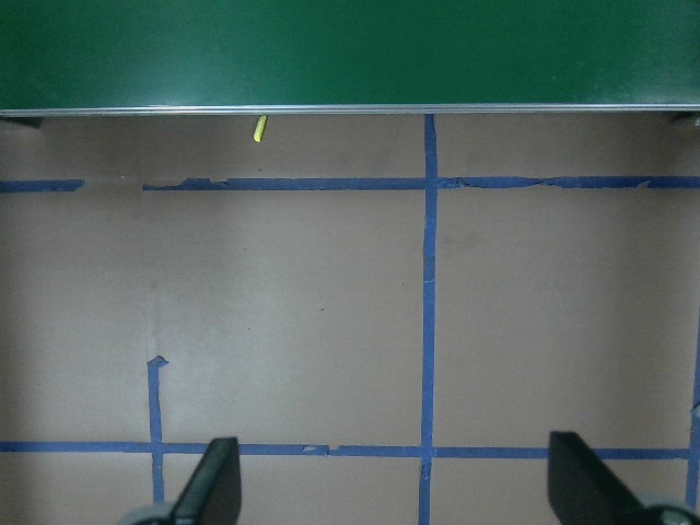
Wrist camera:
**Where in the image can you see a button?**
not found

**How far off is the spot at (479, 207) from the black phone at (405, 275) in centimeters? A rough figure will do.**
no black phone in view

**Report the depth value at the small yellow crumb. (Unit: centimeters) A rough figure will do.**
43

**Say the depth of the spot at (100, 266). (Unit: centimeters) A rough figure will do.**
45

